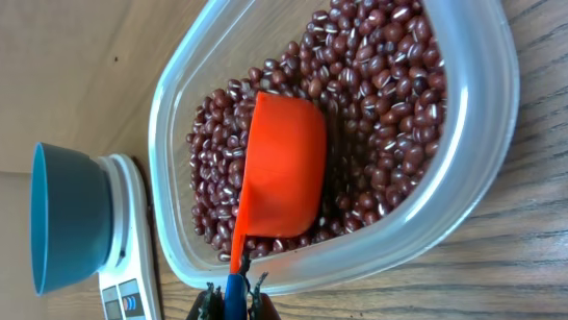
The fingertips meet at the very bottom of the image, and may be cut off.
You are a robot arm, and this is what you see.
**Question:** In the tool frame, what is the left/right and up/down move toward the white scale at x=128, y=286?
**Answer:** left: 131 millimetres, then down: 185 millimetres

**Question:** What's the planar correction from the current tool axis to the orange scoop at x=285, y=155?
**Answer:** right: 15 millimetres, then up: 29 millimetres

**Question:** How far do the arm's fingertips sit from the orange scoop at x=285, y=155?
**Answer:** 58 millimetres

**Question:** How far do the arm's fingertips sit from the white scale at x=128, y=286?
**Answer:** 317 millimetres

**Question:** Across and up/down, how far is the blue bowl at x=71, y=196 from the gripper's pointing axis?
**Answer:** left: 169 millimetres, then down: 73 millimetres

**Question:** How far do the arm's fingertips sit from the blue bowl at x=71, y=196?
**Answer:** 286 millimetres

